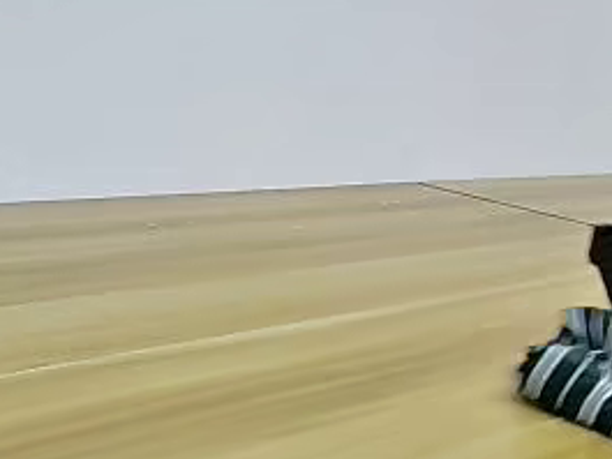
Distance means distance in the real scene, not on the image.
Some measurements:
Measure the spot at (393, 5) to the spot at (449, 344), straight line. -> Around 50.0 cm.
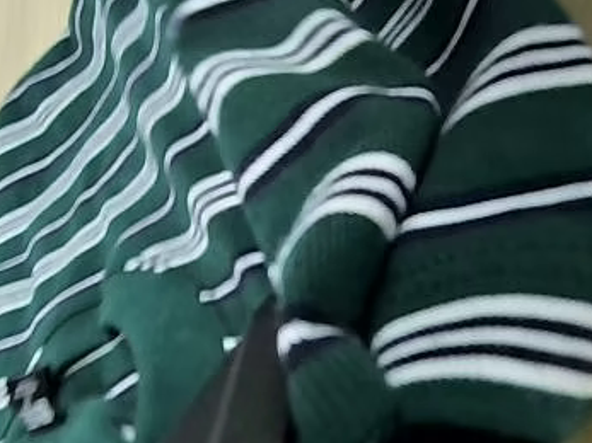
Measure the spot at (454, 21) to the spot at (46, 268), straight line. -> Around 17.8 cm.
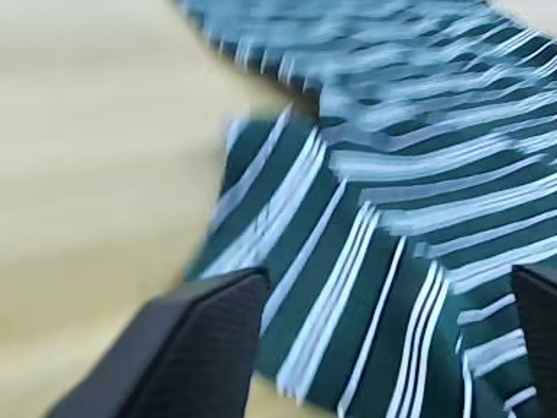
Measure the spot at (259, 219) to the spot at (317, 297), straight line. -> Around 4.2 cm.
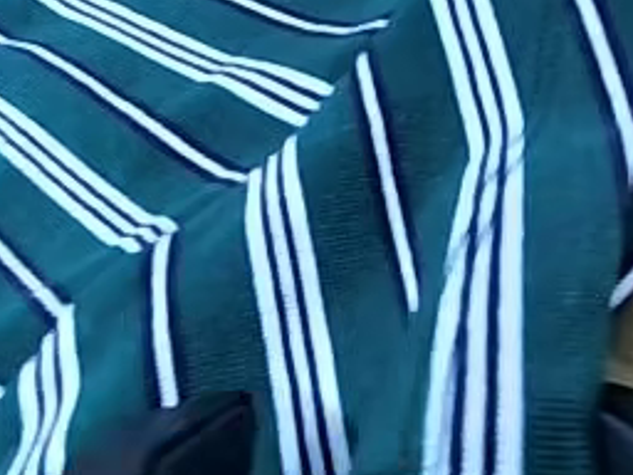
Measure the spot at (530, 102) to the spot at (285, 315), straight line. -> Around 5.0 cm.
